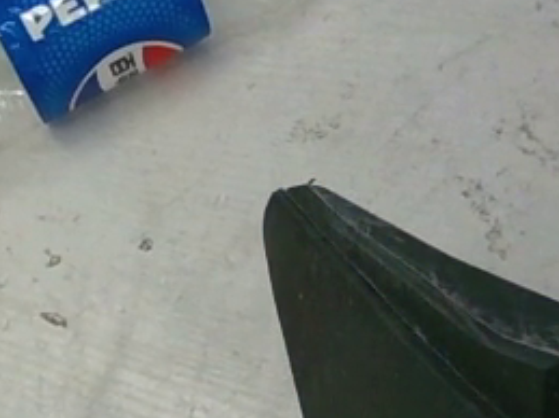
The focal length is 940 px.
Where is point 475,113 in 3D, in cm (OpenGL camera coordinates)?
(6.9, 3.6, -37.1)

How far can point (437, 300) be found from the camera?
0.10 metres

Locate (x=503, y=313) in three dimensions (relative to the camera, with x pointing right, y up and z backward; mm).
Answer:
(21, -10, -101)

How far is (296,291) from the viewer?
144mm

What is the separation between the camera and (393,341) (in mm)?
110

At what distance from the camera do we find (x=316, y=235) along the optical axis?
134 mm

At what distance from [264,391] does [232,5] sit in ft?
0.50

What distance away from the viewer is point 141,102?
384 millimetres

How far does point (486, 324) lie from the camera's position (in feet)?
0.32

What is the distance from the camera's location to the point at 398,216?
359mm

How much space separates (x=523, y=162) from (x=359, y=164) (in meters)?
0.06

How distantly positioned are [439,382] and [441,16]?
1.002 feet

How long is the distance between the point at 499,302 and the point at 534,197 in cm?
26.1

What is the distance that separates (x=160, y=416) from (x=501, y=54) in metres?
0.18

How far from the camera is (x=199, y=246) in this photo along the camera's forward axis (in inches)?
14.15

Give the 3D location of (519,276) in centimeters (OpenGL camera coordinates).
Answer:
(7.6, -2.1, -34.7)

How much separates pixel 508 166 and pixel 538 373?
11.25 inches

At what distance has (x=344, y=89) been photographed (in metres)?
0.38
